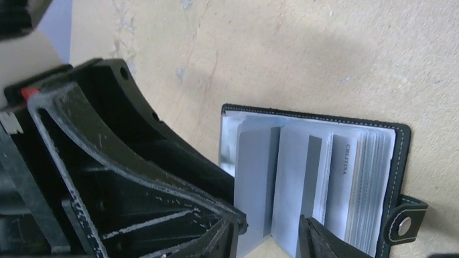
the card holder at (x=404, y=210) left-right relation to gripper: Right.
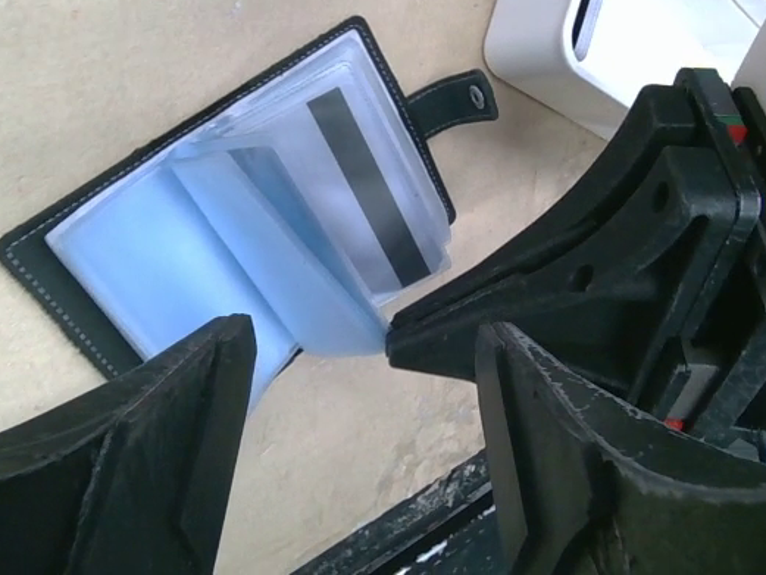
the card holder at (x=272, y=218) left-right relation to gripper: Left.
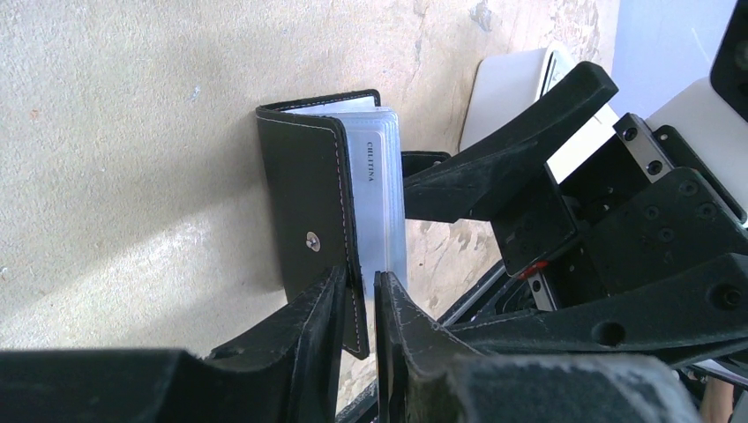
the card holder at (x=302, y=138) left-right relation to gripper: Left.
